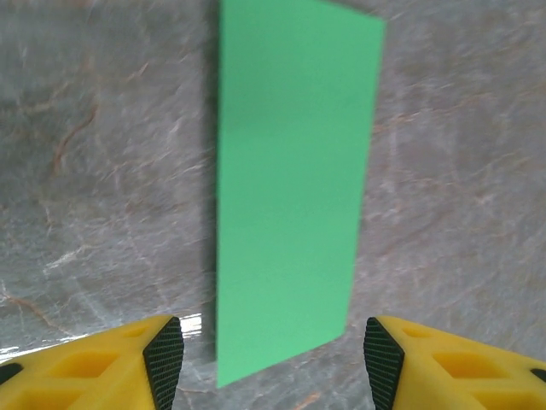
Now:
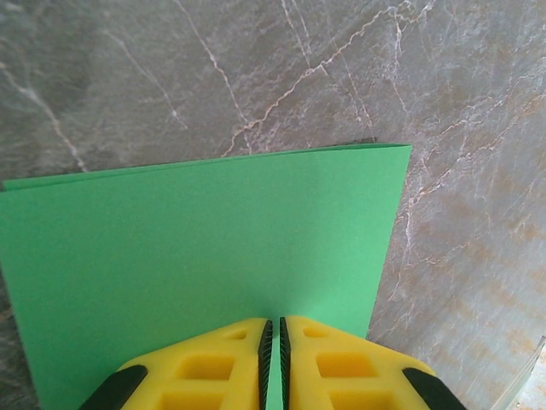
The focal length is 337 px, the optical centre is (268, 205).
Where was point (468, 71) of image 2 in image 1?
[424, 56]
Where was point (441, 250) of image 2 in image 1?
[417, 173]
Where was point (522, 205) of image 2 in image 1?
[484, 180]
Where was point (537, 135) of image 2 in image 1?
[485, 125]
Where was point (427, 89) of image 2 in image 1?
[399, 56]
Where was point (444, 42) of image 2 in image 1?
[407, 35]
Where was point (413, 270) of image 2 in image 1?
[397, 174]
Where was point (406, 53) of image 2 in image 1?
[387, 33]
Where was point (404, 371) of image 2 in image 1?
on the gripper
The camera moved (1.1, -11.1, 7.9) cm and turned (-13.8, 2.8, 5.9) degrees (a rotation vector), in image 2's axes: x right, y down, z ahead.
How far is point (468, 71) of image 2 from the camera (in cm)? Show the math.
In image 1: (424, 56)
Lens distortion: small
Without the rotation = (424, 56) rotated by (13.8, -2.8, -5.9) degrees = (405, -68)
Disparity in y = -68 − 71 = -139 px
Pixels from centre = -68 − 205 = -273 px
Depth = (focal length × move down − pixels from centre × move ahead) / disparity = (337 × (-11.1) − (-273) × 7.9) / (-139) = (-3740.7 − (-2156.7)) / (-139) = -1584 / (-139) = 11.4 cm
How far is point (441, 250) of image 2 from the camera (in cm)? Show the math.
In image 1: (417, 173)
Lens distortion: small
Without the rotation = (417, 173) rotated by (13.8, -2.8, -5.9) degrees = (397, 74)
Disparity in y = 74 − 250 = -176 px
Pixels from centre = 74 − 205 = -131 px
Depth = (focal length × move down − pixels from centre × move ahead) / disparity = (337 × (-11.1) − (-131) × 7.9) / (-176) = (-3740.7 − (-1034.9)) / (-176) = -2705.8 / (-176) = 15.4 cm
